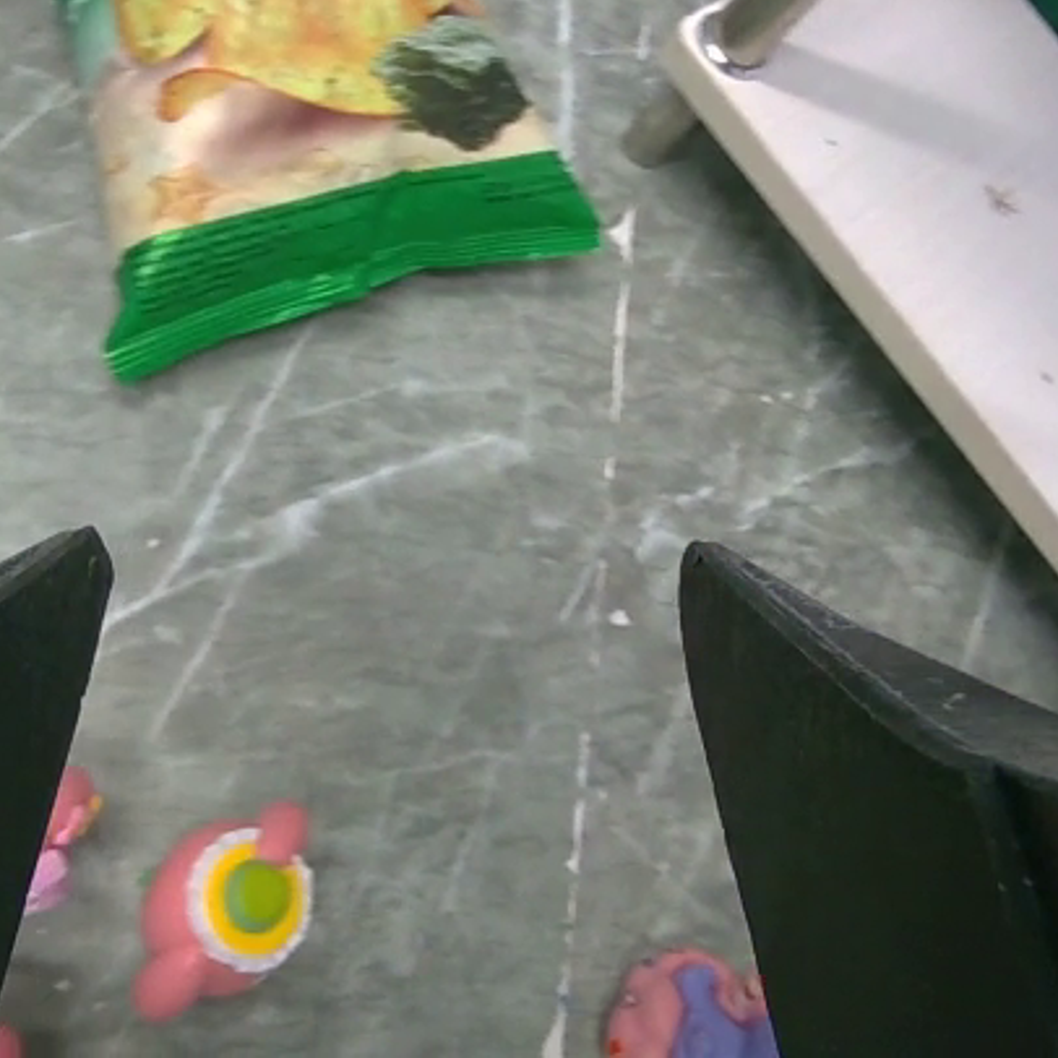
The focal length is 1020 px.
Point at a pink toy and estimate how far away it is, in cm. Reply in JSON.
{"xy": [228, 902], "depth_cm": 24.4}
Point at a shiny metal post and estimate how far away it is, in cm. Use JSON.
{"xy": [759, 3], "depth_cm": 36.4}
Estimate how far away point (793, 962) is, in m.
0.103
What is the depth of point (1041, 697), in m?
0.418
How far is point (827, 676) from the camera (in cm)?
9.4
